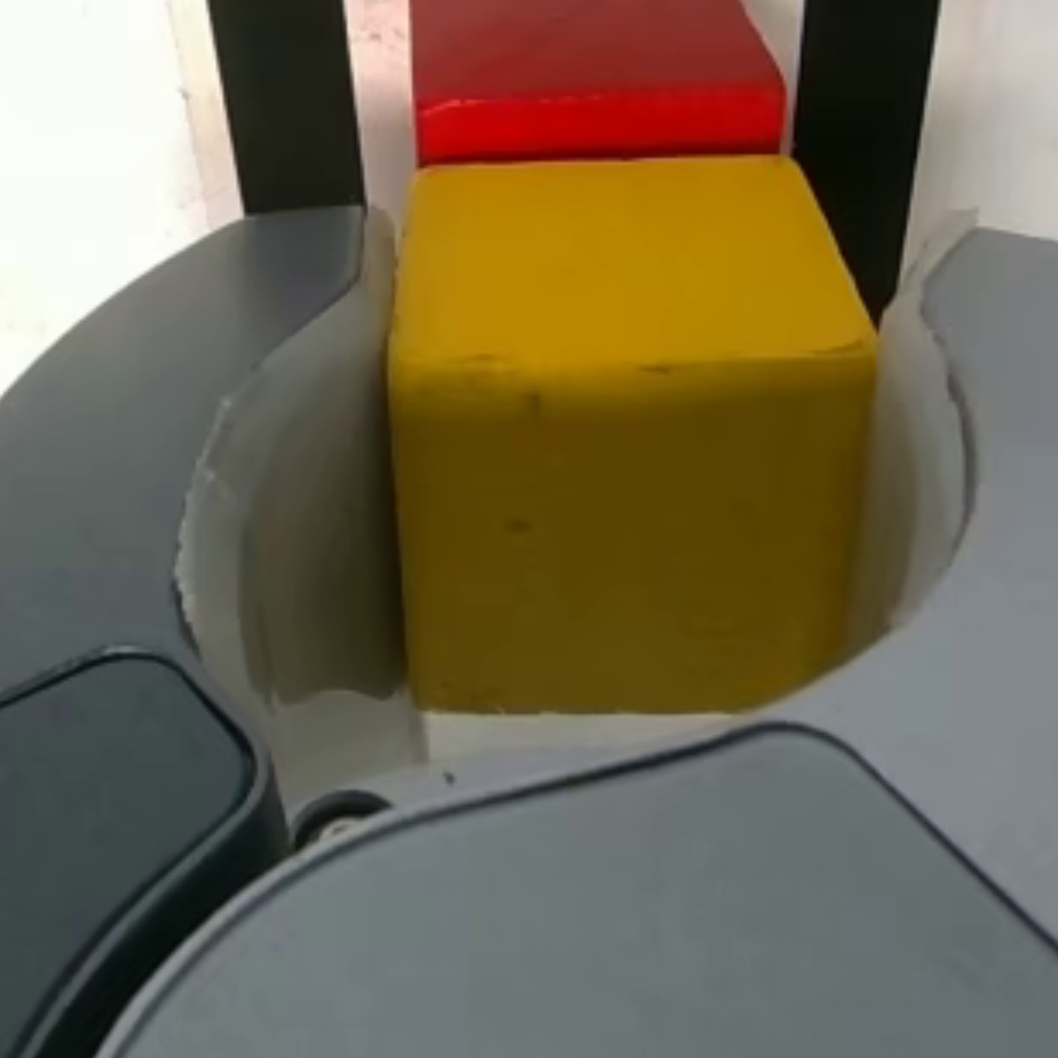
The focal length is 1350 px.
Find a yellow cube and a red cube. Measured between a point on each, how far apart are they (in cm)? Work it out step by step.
Yellow cube: at (623, 420), depth ≈ 10.6 cm
Red cube: at (595, 56), depth ≈ 15.1 cm
Gap in the image plane ≈ 3.9 cm
Depth gap = 15.1 - 10.6 = 4.5 cm
Distance = √(gap in the image plane² + depth gap²) = √(3.9² + 4.5²) = 6.0 cm
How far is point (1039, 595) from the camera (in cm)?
6.8
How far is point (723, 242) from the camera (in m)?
0.121
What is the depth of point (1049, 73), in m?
0.184
